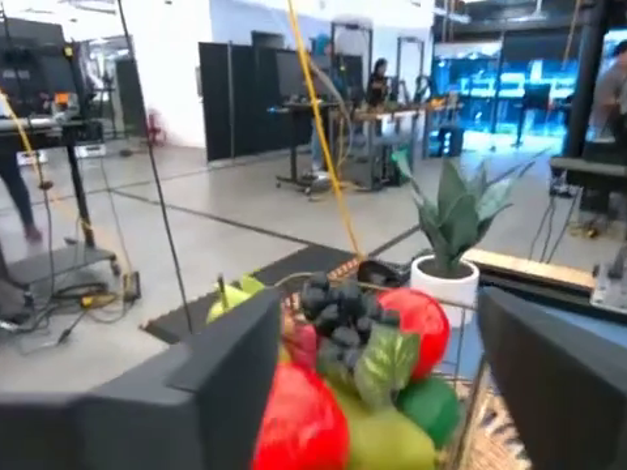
[request] Camera-to-surface at <525, 111> range (m)?
[reply] 4.92 m.
[request] Say how far the surface at <154, 251> is from the surface at <265, 142>. In m, please.
[reply] 2.77 m.
[request] Could you work out the distance between the surface at <382, 302> and the surface at <544, 28> (m)?
[reply] 5.60 m.
[request] camera to the surface at <382, 302> distance pls
In m, please.
[reply] 0.36 m.
[request] i need the depth for the surface at <158, 114>
In m, please.
[reply] 5.95 m.
[request] How far off is the surface at <544, 28> from whoever took this picture (m)?
[reply] 4.69 m.
[request] I'd like to know the distance between the surface at <519, 41> and the surface at <525, 111>. In m, please.
[reply] 0.82 m.
